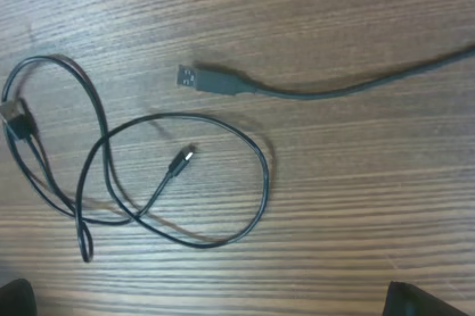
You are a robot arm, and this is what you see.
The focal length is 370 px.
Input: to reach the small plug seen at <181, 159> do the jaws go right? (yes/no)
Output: no
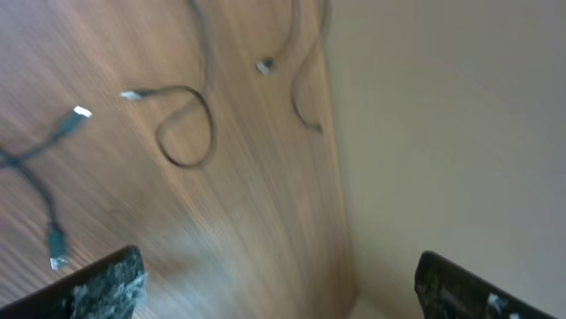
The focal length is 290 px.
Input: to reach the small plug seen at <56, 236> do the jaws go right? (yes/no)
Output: no
